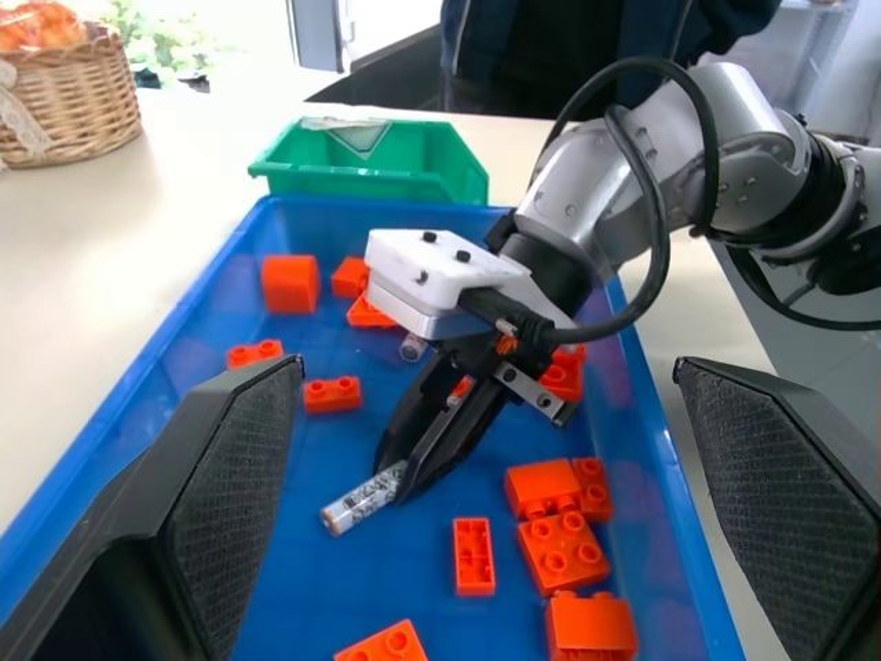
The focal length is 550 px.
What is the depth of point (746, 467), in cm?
7.7
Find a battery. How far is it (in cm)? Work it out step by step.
Pixel: (361, 501)
Edges: (325, 525), (401, 478)
Apparent size = √((401 − 325)² + (525 − 478)²) = 89 px
True size ≈ 3.9 cm
Distance = focal length × true size / apparent size = 550 × 3.9 / 89 = 24.1 cm
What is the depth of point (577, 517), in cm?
23.6
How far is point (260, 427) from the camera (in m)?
0.081
